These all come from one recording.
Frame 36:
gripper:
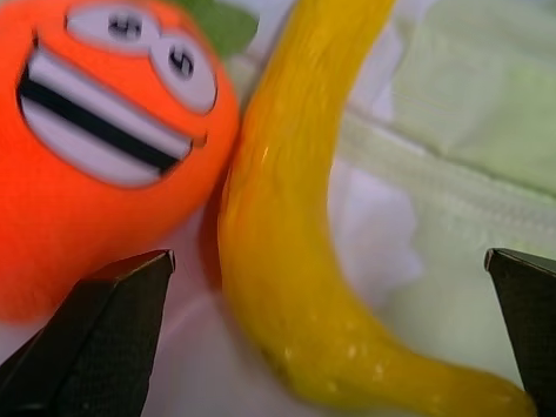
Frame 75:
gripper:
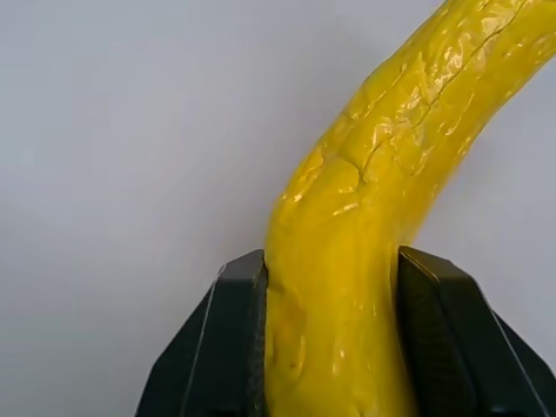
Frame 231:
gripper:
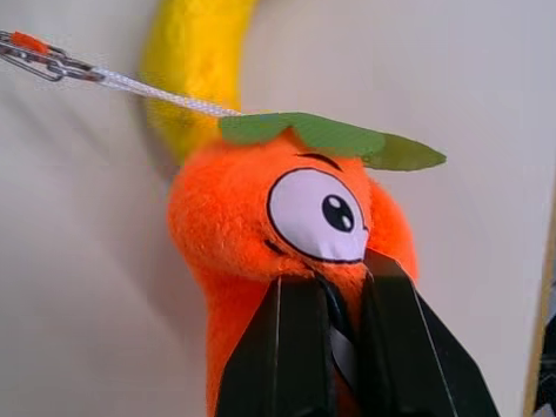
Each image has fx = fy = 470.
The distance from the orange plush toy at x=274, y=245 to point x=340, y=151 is 2.9 cm.
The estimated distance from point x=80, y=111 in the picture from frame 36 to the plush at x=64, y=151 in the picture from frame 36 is 0.9 cm.
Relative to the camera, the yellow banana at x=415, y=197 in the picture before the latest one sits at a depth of 8.7 cm.
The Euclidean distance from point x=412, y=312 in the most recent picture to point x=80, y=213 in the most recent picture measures 10.3 cm.
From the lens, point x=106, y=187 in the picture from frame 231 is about 14.0 cm away.
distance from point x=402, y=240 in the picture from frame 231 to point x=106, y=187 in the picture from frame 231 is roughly 8.8 cm
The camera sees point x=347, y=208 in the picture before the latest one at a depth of 7.9 cm.
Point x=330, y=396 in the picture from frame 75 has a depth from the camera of 6.5 cm.
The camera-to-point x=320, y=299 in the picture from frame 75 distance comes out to 7.2 cm.
